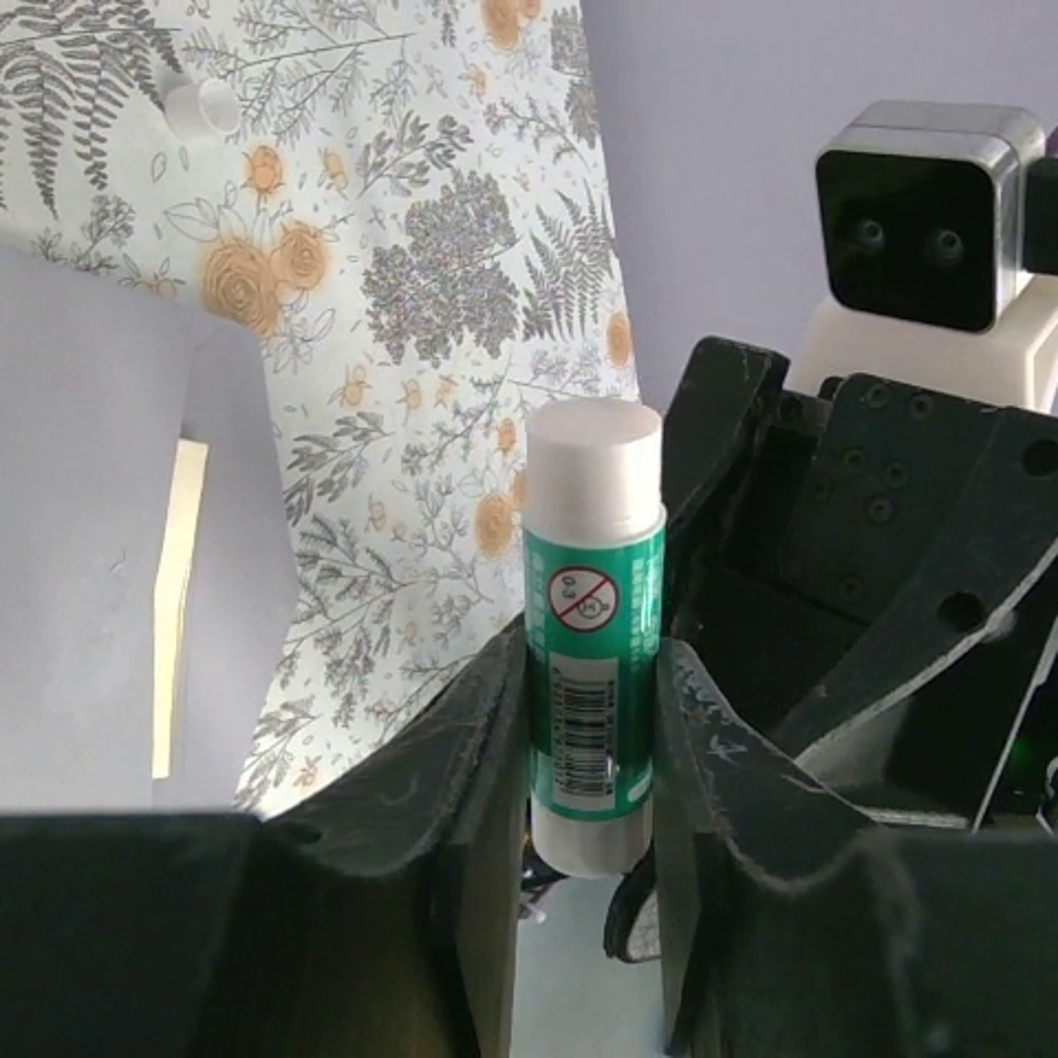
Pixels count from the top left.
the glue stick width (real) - 0.018 m
